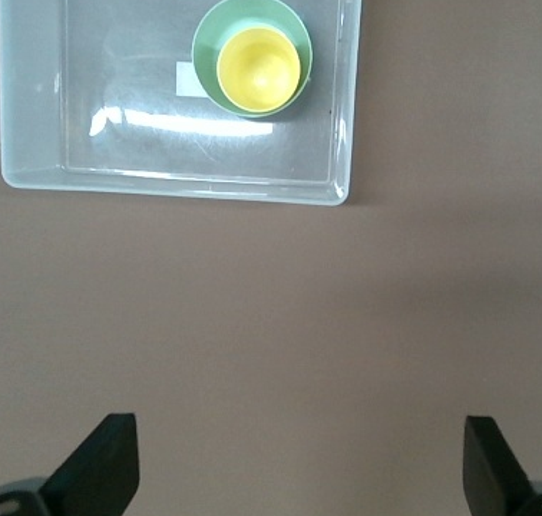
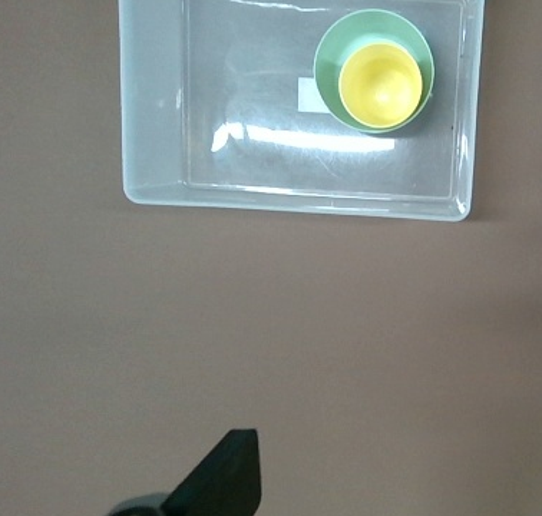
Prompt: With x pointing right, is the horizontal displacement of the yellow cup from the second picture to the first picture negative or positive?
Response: Negative

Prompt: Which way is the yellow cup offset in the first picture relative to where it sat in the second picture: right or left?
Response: Left

